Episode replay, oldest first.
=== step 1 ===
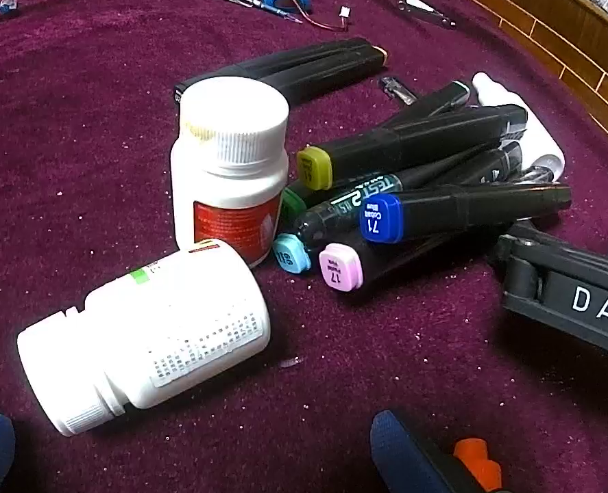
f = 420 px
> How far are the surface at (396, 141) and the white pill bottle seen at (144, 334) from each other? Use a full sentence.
Going straight from the surface at (396, 141) to the white pill bottle seen at (144, 334) covers 10.5cm.
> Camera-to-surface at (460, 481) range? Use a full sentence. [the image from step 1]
The depth of the surface at (460, 481) is 7.6cm.
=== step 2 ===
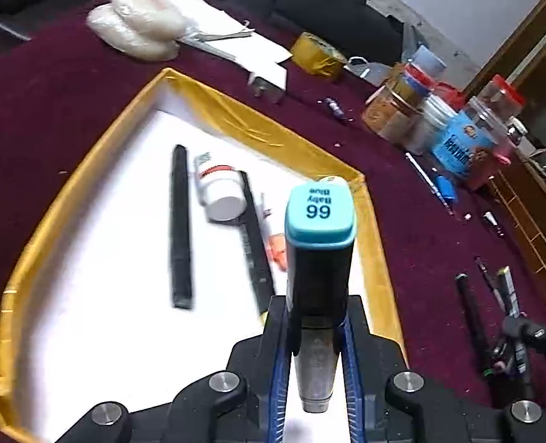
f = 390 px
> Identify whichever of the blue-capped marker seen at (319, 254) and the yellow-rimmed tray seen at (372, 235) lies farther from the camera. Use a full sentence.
As for the blue-capped marker seen at (319, 254) and the yellow-rimmed tray seen at (372, 235), the farther away is the yellow-rimmed tray.
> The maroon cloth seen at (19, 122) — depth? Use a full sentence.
Seen from the camera, the maroon cloth seen at (19, 122) lies at a depth of 23.9cm.
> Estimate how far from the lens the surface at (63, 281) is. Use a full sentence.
Relative to the camera, the surface at (63, 281) sits at a depth of 19.2cm.
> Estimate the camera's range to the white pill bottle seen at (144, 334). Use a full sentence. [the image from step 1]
From the lens, the white pill bottle seen at (144, 334) is about 8.7cm away.
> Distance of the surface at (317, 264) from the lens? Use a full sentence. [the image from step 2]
Measured from the camera, the surface at (317, 264) is 8.4cm away.
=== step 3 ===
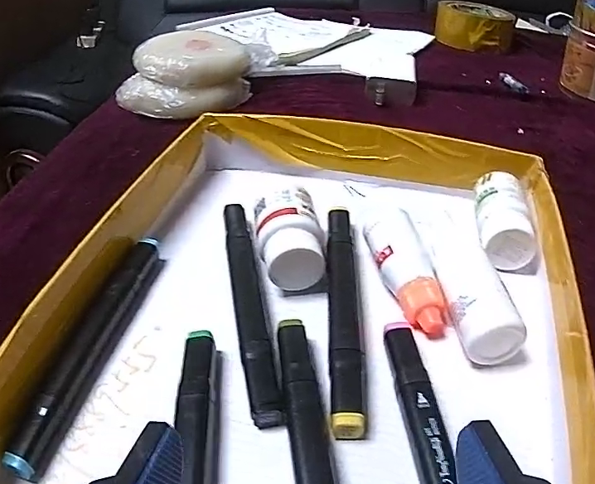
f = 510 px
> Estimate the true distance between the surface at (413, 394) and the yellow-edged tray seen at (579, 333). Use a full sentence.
A straight line from the surface at (413, 394) to the yellow-edged tray seen at (579, 333) would be 7.5cm long.
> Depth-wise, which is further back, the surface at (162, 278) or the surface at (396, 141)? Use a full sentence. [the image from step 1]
Of the surface at (162, 278) and the surface at (396, 141), the more distant from the viewpoint is the surface at (396, 141).
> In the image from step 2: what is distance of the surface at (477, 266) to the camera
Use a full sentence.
The camera is separated from the surface at (477, 266) by 52.3cm.
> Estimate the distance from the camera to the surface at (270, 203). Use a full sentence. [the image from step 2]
The surface at (270, 203) lies at roughly 33.4cm from the camera.
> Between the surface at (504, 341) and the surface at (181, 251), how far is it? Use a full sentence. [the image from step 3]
The segment joining the surface at (181, 251) and the surface at (504, 341) has a length of 18.0cm.
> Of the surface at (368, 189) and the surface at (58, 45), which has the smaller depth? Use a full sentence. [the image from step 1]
Checking the surface at (368, 189) against the surface at (58, 45), the one with less depth is the surface at (368, 189).
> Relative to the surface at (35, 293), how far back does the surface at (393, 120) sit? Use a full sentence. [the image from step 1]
Behind the surface at (35, 293), at a greater camera distance, sits the surface at (393, 120), by 6.5cm.
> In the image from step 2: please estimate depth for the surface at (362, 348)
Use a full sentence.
The surface at (362, 348) is at a depth of 9.0cm.
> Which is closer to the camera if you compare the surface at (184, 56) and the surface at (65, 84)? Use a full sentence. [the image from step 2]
Of the surface at (65, 84) and the surface at (184, 56), the one nearer the lens is the surface at (65, 84).
